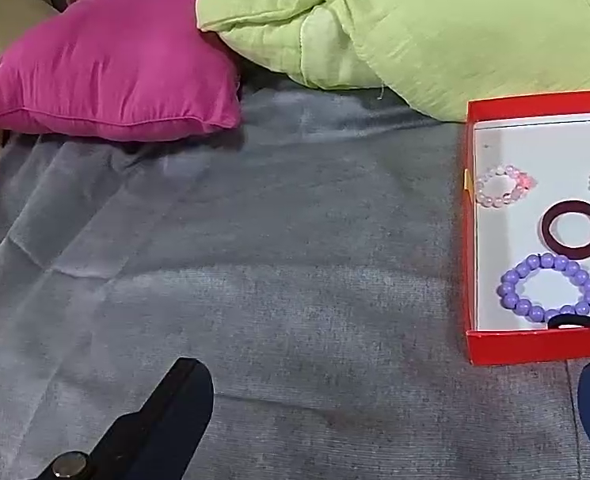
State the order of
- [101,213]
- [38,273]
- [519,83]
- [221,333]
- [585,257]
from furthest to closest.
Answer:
[101,213] → [38,273] → [519,83] → [221,333] → [585,257]

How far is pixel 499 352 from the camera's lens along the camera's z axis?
0.763 feet

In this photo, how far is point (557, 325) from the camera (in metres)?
0.22

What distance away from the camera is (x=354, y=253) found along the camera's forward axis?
1.133 feet

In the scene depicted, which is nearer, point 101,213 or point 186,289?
point 186,289

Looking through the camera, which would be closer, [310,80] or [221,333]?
[221,333]

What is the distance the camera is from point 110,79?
1.730 feet

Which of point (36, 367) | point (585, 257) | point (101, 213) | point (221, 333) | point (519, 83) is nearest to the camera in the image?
point (585, 257)

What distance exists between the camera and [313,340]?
0.962 feet

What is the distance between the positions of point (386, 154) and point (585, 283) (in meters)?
0.23

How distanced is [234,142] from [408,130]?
221 mm

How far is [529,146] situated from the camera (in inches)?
14.70

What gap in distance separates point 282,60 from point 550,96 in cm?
27.8

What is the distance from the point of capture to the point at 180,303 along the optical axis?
36.1 centimetres

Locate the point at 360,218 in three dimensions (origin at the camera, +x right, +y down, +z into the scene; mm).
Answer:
(51, -17, 375)

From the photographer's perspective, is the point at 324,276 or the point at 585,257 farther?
the point at 324,276

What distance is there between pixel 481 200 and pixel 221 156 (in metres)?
0.33

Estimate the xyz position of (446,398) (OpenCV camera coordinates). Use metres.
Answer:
(0.076, 0.082, 0.233)

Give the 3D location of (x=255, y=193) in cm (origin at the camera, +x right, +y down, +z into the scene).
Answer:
(-3.8, -4.4, 46.4)

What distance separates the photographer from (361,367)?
0.27m

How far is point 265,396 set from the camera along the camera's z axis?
27.0cm

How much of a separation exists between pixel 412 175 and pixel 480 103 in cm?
9.8

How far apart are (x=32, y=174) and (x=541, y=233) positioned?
0.59 meters
